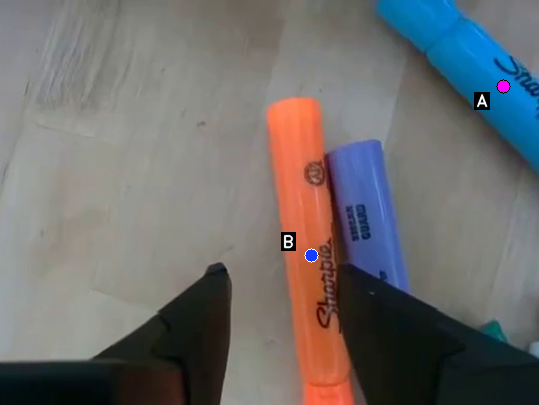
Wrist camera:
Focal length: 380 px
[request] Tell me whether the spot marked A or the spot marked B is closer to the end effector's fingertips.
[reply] spot marked B
